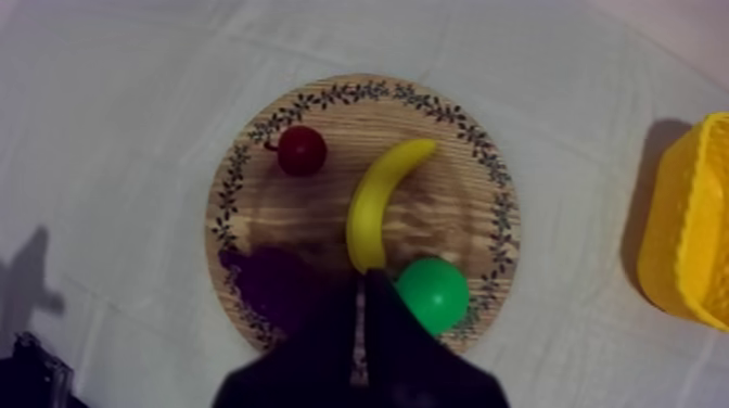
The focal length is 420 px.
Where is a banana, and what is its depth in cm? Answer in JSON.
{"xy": [406, 154], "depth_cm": 37.9}
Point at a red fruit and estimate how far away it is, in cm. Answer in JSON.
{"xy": [302, 147], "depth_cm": 37.1}
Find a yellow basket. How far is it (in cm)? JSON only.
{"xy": [685, 250], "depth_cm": 29.5}
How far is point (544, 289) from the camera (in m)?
0.40
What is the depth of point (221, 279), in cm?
38.7
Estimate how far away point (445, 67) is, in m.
0.42
